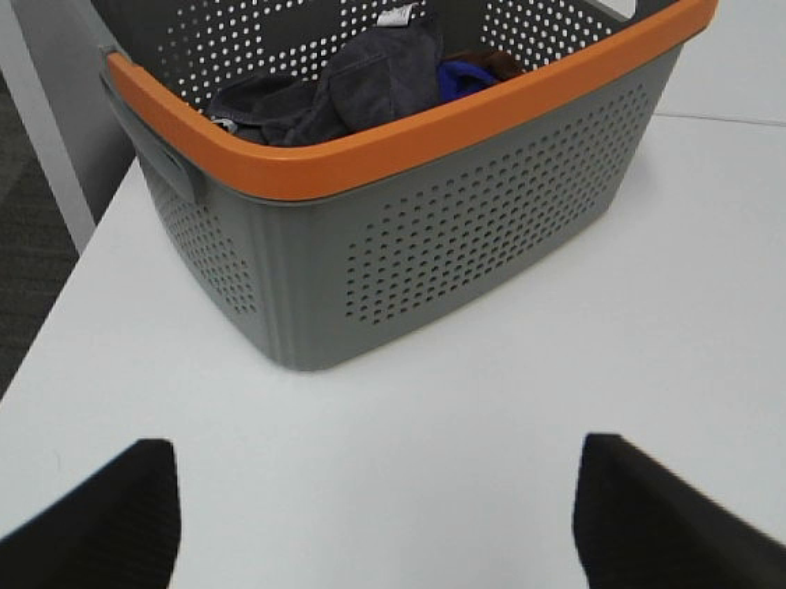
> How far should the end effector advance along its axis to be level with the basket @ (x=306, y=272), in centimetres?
The basket @ (x=306, y=272) is 25.2 centimetres ahead.
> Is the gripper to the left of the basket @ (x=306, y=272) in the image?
no
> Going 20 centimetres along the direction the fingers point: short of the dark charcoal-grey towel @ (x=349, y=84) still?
yes
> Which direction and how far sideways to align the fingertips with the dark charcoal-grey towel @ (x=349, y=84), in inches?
Estimate: 0.5 inches left.
